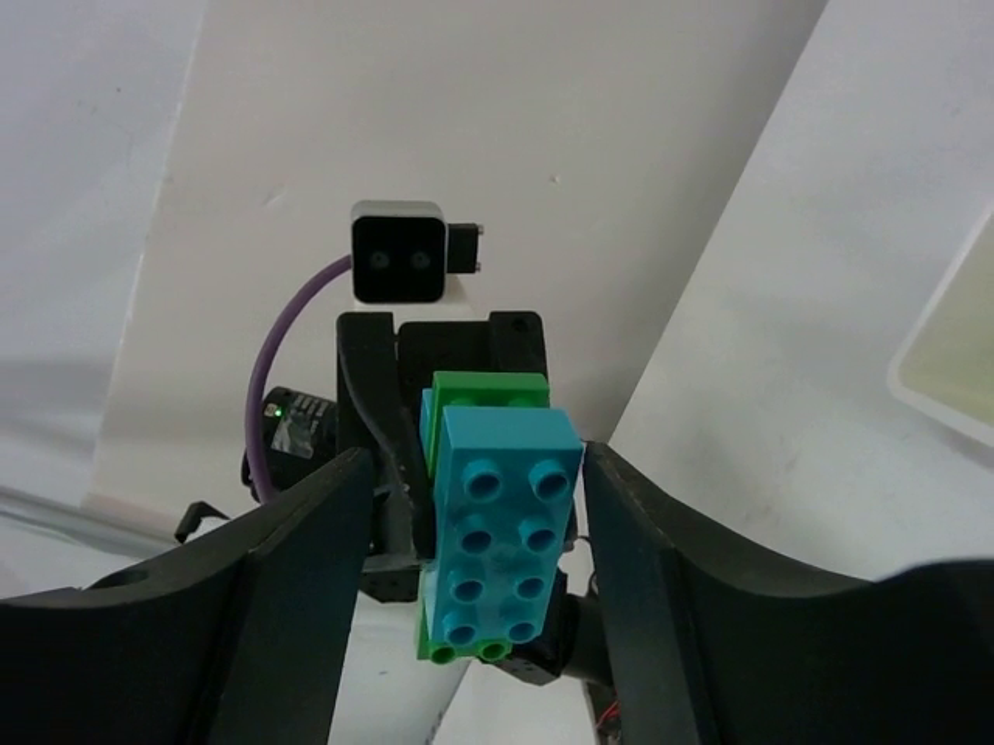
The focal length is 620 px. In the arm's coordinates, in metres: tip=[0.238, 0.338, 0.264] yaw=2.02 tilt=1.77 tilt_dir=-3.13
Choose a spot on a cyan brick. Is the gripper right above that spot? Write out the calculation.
Cyan brick: pixel (505, 545)
Where the gripper would land: right of the picture
Error right in the picture ≈ -0.016 m
Error up in the picture ≈ -0.006 m
Picture right, in the arm's axes = (cos(yaw), sin(yaw)) = (cos(2.02), sin(2.02)) = (-0.434, 0.901)
Picture up, in the arm's axes = (-sin(yaw), cos(yaw)) = (-0.901, -0.434)
Move = error right · picture right + error up · picture up = -0.016 · (-0.434, 0.901) + (-0.006) · (-0.901, -0.434) = (0.012, -0.012) m
New position = tip + move = (0.238, 0.338) + (0.012, -0.012) = (0.250, 0.326) m
Distance to move = √(0.012² + (-0.012)²) = 0.017 m
Lined up (within 0.02 m)? 0.017 < 0.02, so yes
